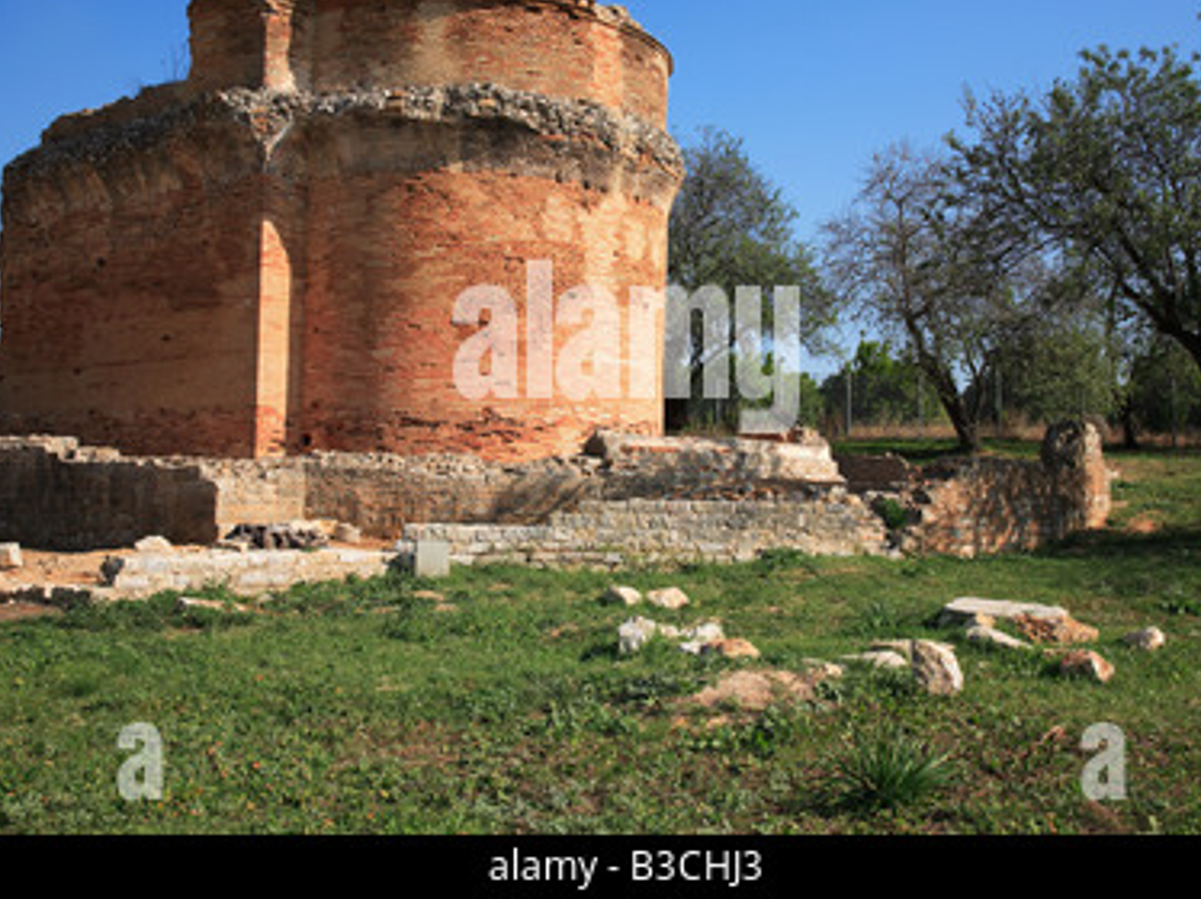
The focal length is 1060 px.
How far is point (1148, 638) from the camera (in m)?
7.86
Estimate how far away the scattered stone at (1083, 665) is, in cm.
669.1
